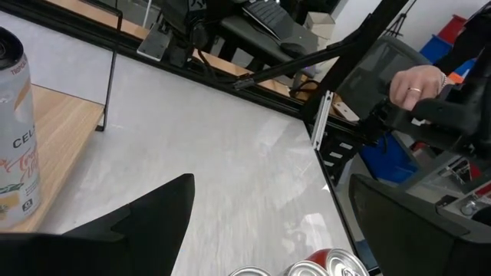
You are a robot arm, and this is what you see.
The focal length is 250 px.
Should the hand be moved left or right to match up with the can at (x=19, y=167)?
left

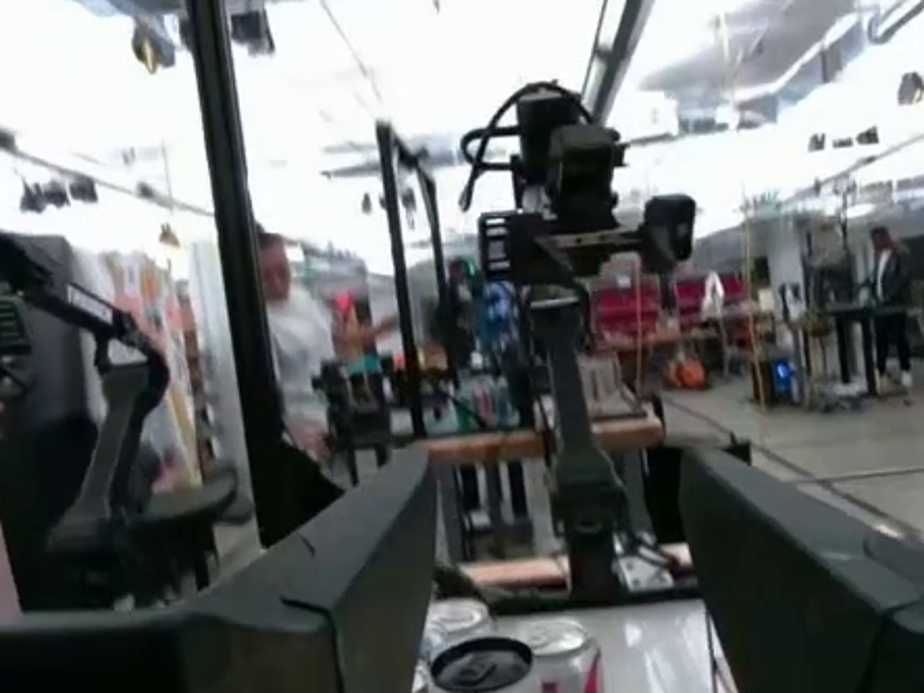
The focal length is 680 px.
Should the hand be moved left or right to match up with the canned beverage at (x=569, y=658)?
right

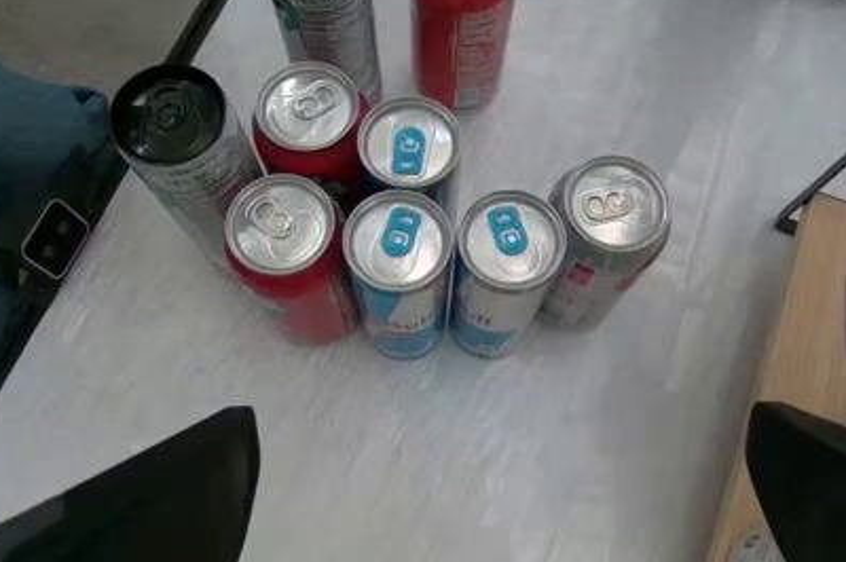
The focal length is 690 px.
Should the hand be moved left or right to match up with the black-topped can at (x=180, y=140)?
left

